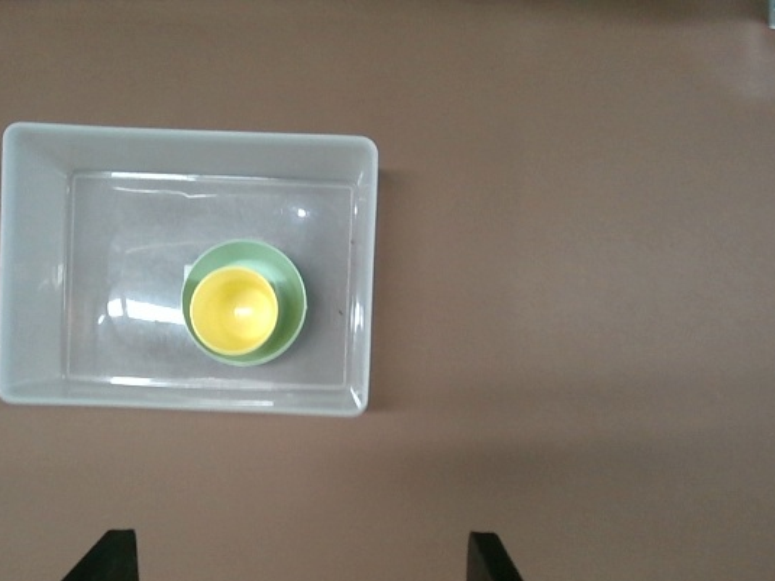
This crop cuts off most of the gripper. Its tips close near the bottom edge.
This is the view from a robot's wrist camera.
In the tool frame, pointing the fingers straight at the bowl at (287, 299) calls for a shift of 4 cm to the left and 8 cm up.
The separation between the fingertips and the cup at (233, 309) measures 37 cm.
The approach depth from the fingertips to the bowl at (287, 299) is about 40 cm.
